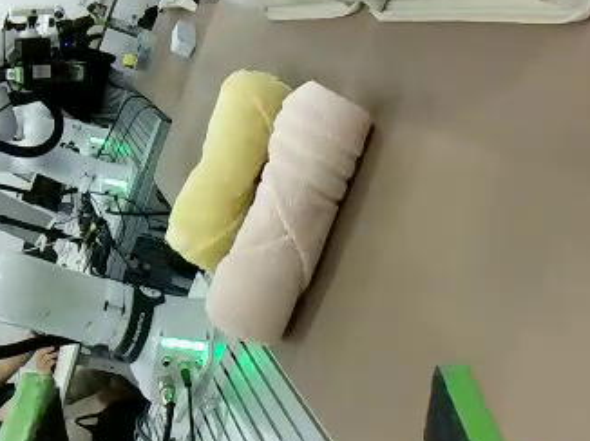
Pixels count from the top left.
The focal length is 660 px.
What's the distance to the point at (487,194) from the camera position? Approximately 397 mm.
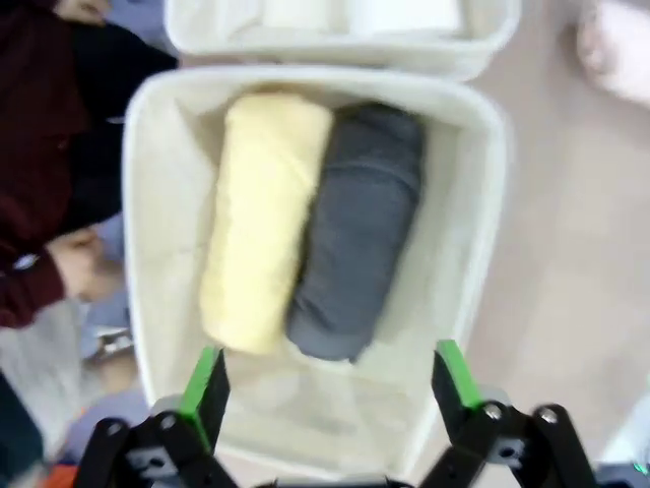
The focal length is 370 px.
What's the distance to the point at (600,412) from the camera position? Approximately 323 mm.
